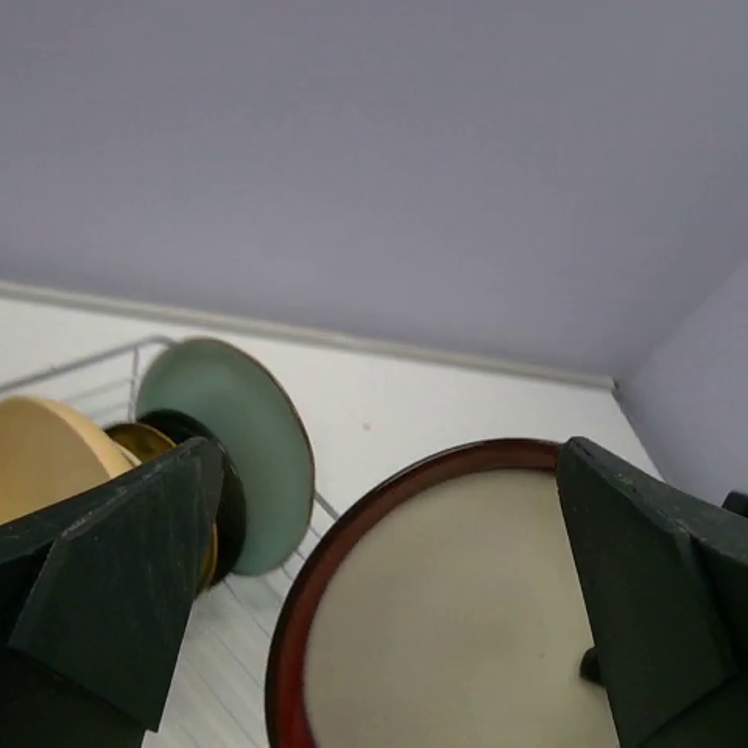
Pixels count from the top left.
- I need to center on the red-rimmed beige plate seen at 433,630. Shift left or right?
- Right.
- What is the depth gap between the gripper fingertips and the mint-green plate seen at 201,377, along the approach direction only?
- 22.2 cm.
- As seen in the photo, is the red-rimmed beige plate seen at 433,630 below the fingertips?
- Yes.
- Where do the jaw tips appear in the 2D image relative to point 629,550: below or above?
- Above.
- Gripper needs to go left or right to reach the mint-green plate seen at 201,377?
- Left.
